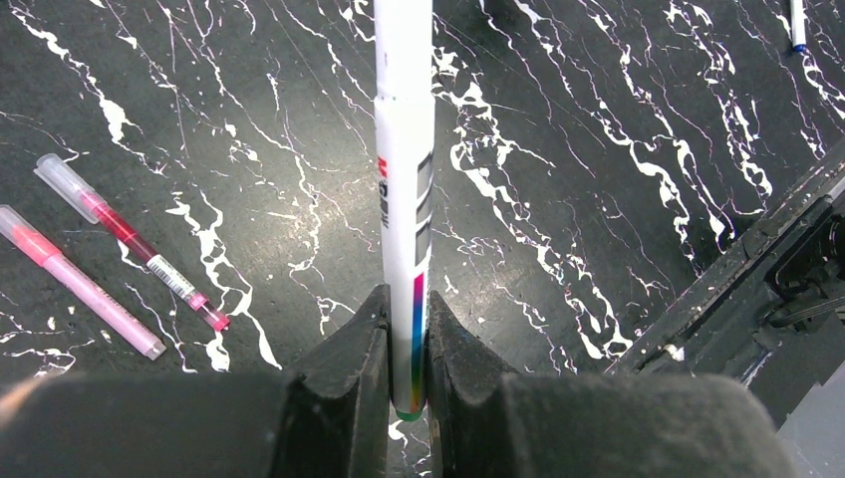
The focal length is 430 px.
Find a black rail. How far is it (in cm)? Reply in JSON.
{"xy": [757, 259], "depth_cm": 40.2}
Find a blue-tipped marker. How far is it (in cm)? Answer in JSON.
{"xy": [797, 25], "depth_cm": 45.5}
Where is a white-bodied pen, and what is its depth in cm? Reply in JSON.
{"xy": [404, 179], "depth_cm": 7.8}
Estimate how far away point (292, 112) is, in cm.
29.8
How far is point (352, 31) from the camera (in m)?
0.32
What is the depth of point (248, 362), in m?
0.27
